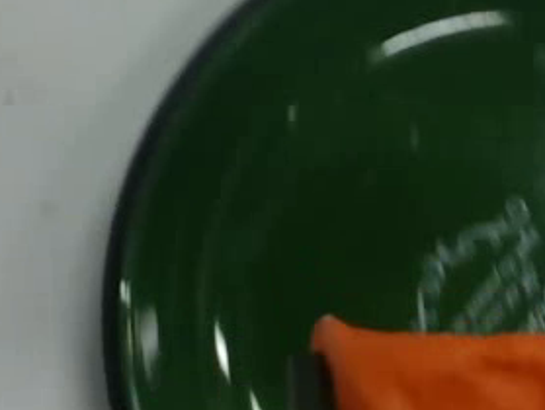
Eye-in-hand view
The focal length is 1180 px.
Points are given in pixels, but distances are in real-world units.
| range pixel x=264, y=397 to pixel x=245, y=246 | 3.9 cm |
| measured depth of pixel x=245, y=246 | 30.9 cm |
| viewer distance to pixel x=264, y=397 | 30.2 cm |
